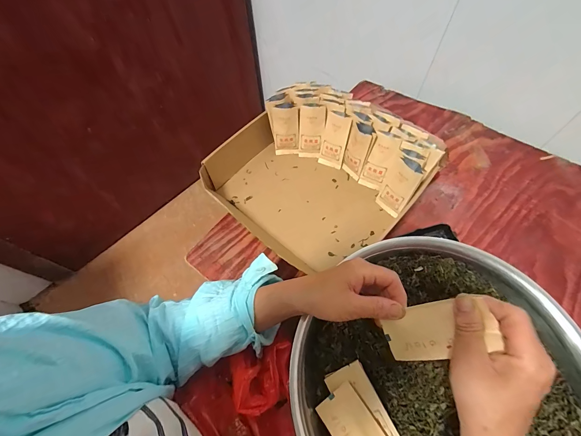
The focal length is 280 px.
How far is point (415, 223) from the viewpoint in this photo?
507mm

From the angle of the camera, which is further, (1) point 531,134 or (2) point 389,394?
(1) point 531,134

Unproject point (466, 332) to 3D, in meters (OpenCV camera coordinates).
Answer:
(0.153, 0.100, 0.238)

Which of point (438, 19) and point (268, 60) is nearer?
point (438, 19)

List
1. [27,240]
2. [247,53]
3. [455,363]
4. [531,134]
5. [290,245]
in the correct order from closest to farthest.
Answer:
[455,363]
[290,245]
[531,134]
[27,240]
[247,53]

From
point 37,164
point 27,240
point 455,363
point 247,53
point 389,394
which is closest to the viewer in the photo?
point 455,363

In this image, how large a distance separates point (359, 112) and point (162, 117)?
0.67 m

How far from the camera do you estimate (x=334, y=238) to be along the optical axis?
50.4 cm

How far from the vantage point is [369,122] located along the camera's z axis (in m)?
0.50

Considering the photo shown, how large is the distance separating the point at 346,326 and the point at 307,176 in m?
0.31

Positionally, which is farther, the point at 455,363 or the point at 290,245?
the point at 290,245

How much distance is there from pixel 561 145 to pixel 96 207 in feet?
4.23

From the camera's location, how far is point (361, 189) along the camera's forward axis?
55.0cm

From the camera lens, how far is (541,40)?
0.49 metres

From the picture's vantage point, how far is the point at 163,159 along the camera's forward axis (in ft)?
3.24

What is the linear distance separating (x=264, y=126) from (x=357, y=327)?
0.43 metres

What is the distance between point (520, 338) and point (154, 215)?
117.2cm

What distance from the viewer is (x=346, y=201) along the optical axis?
1.766 ft

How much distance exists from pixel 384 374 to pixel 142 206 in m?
1.01

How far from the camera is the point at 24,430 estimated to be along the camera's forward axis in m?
0.18

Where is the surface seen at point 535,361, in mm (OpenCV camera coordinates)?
(187, 109, 207)

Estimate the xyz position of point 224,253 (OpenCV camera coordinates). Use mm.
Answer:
(-119, 65, 499)

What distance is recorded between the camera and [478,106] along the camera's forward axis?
1.980 feet
